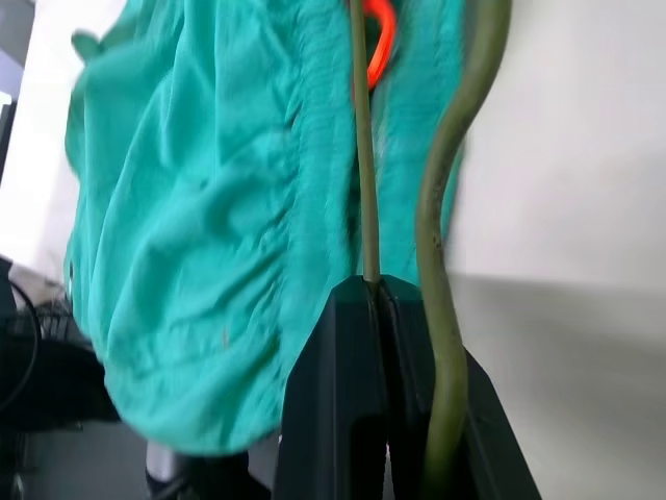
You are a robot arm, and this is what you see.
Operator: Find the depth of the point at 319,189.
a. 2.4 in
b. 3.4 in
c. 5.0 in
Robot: c
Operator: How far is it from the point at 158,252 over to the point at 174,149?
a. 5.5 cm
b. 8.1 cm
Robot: a
